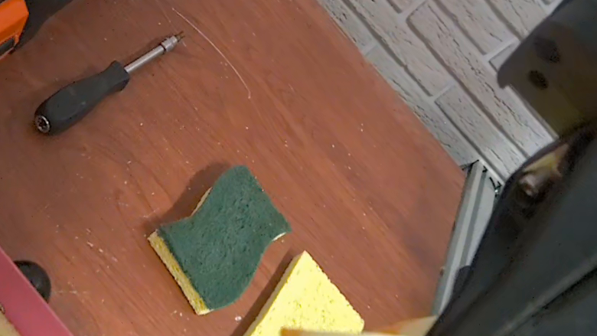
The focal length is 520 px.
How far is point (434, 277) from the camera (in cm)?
55.1
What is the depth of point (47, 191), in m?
0.348
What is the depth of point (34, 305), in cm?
25.2
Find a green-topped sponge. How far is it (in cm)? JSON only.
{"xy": [212, 247], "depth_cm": 37.6}
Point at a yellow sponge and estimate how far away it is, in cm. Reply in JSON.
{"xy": [309, 305], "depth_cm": 41.0}
